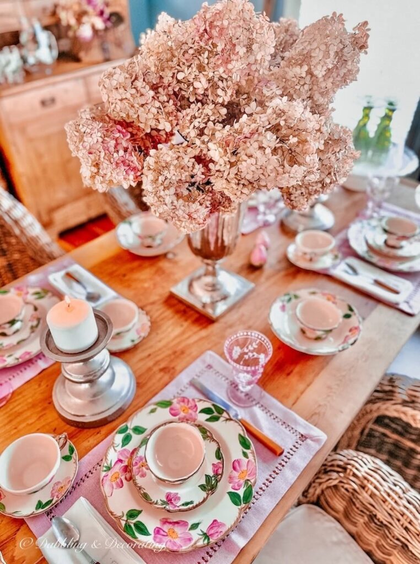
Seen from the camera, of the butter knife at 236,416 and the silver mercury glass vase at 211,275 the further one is the silver mercury glass vase.
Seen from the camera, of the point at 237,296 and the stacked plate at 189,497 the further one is the point at 237,296.
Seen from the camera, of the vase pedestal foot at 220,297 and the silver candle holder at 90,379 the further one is the vase pedestal foot.
